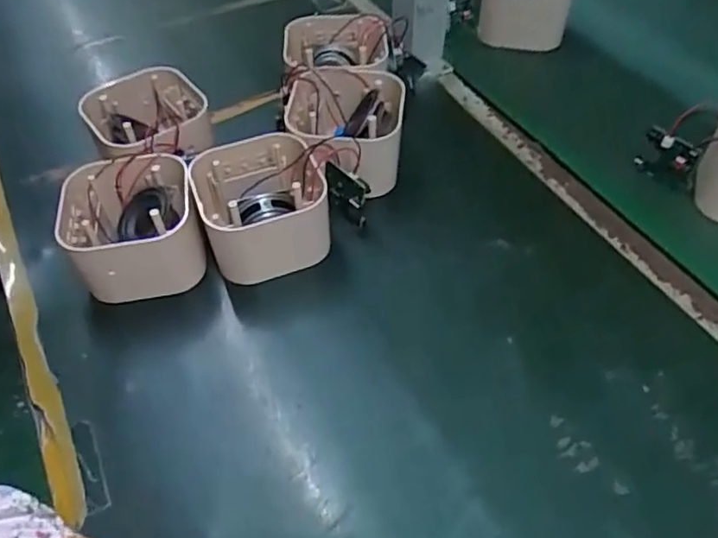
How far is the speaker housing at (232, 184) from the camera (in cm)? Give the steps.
Opposite edges: (244, 139), (286, 275)
Actual size: about 10.5 cm
Size in pixels = sqrt((286 - 244)^2 + (275 - 139)^2) = 142 px
Focal length: about 610 px
Depth = focal length * actual size / size in pixels = 610 * 10.5 / 142 = 45.1 cm
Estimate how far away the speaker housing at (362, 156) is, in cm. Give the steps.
Opposite edges: (369, 71), (370, 199)
Actual size: about 10.3 cm
Size in pixels = sqrt((370 - 369)^2 + (199 - 71)^2) = 128 px
Depth = focal length * actual size / size in pixels = 610 * 10.3 / 128 = 49.1 cm
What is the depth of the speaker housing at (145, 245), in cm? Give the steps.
Opposite edges: (53, 234), (203, 235)
Actual size: about 11.0 cm
Size in pixels = sqrt((203 - 53)^2 + (235 - 234)^2) = 150 px
Depth = focal length * actual size / size in pixels = 610 * 11.0 / 150 = 44.7 cm
